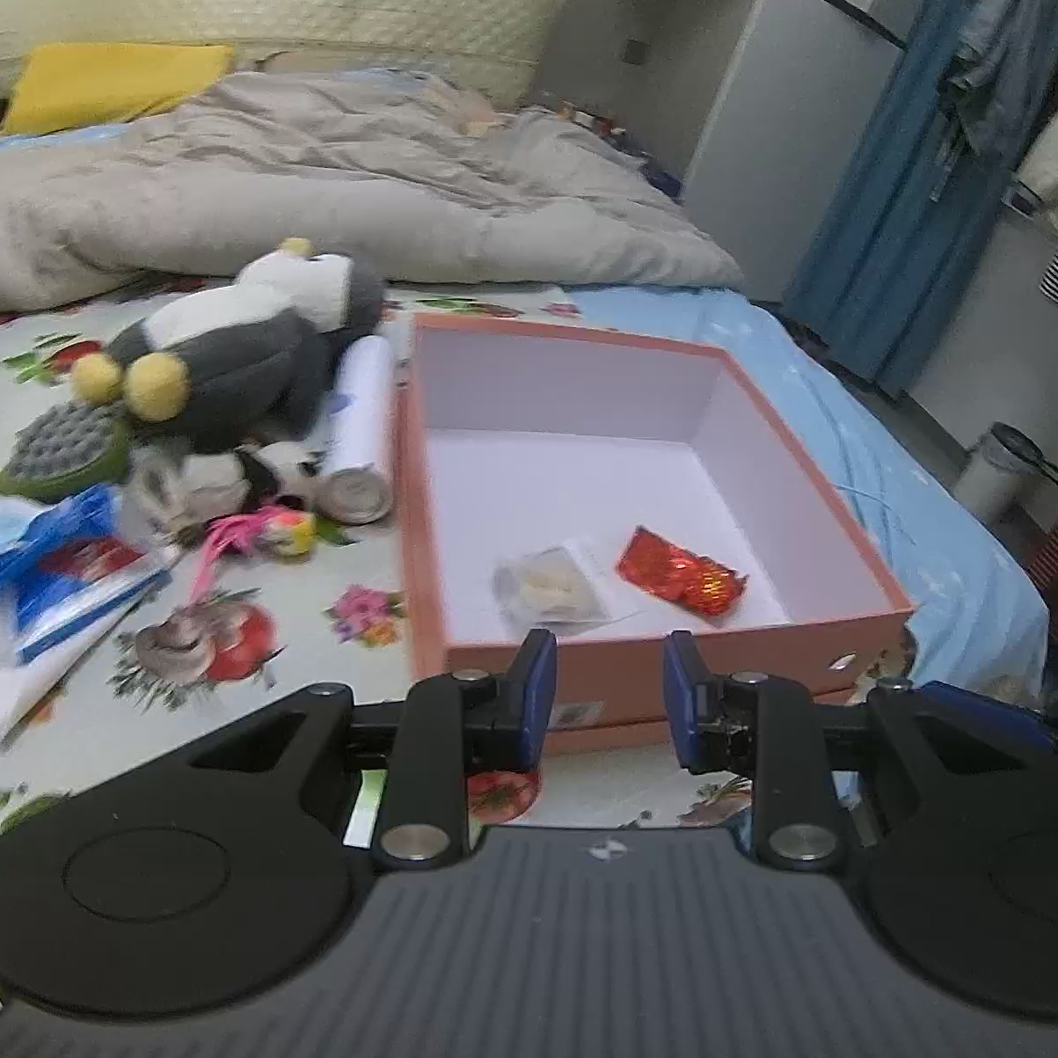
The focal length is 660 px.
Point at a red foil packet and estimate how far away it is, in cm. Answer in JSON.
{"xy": [679, 574], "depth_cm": 52.7}
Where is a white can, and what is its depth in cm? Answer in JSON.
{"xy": [362, 434], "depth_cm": 48.7}
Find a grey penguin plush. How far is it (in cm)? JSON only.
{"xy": [235, 354], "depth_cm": 43.0}
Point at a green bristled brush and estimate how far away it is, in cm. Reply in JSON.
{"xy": [63, 456], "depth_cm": 36.8}
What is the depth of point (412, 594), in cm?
42.0
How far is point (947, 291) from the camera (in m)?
2.07
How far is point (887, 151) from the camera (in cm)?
207.6
